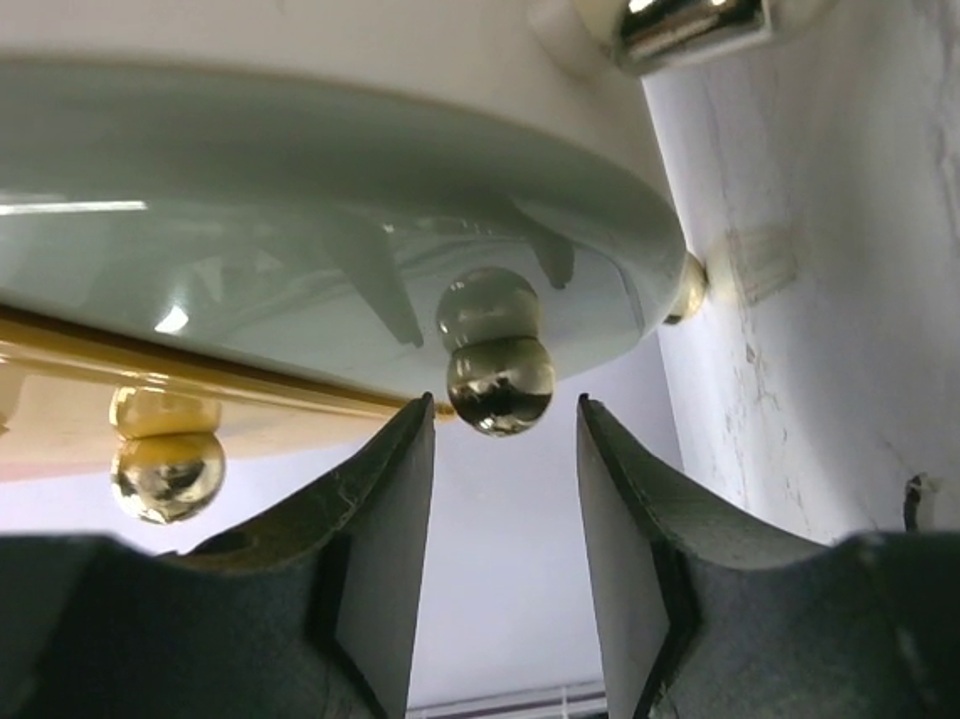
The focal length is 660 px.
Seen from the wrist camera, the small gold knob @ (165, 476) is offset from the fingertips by 8cm left.
